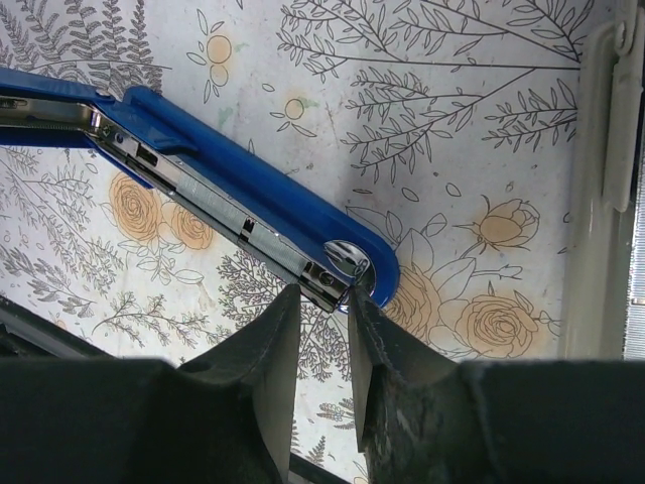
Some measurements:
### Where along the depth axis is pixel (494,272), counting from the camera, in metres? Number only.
0.142

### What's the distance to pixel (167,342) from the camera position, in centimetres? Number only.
23.6

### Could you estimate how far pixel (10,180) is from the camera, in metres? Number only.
0.259

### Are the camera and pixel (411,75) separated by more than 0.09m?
yes

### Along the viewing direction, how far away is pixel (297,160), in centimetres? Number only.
16.3

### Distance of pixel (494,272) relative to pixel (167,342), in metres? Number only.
0.188

